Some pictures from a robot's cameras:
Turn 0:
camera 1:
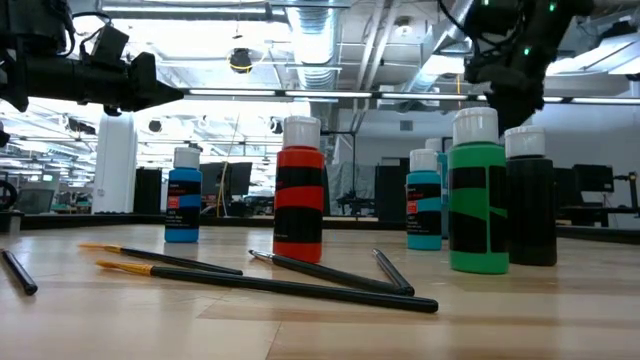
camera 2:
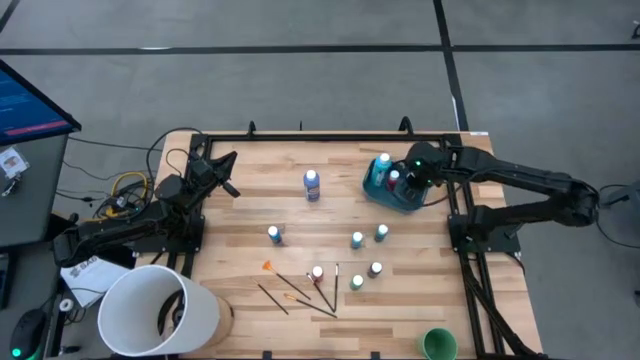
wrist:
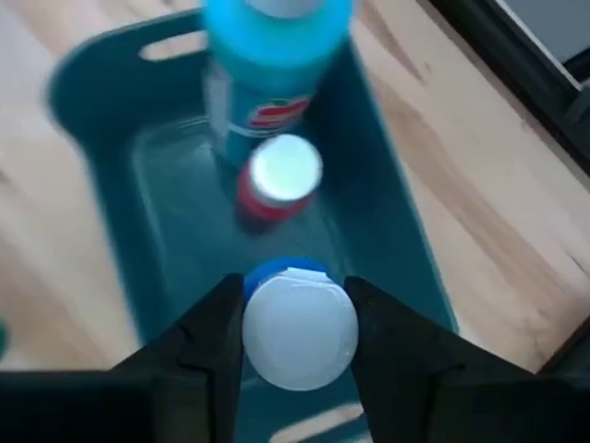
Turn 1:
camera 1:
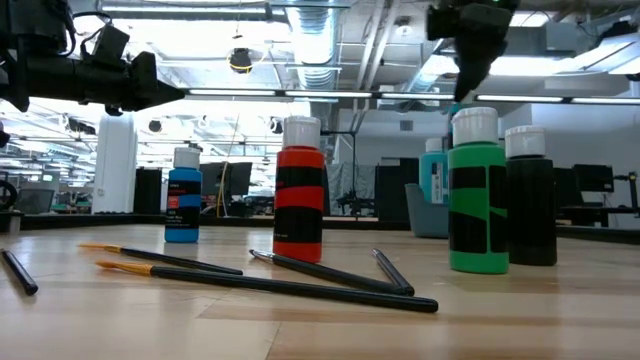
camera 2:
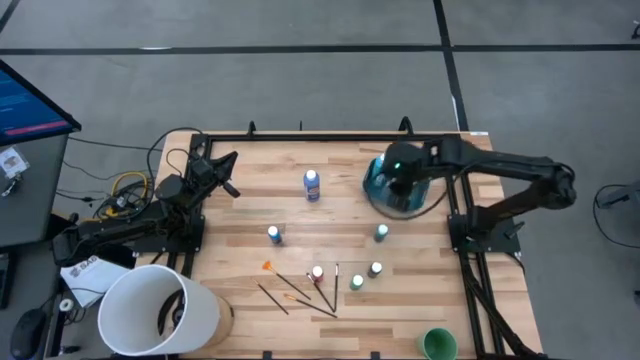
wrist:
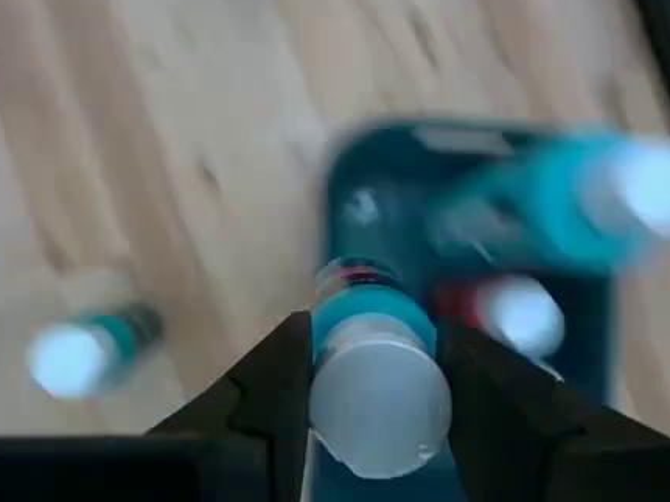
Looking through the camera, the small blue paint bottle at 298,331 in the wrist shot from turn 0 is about nine centimetres away.
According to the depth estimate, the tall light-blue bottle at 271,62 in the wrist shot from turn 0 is twelve centimetres from the camera.
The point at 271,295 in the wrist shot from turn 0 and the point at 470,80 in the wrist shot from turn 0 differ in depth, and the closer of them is the point at 271,295 in the wrist shot from turn 0.
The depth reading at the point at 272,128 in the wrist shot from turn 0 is eighteen centimetres.
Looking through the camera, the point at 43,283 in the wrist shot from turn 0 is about twenty-three centimetres away.
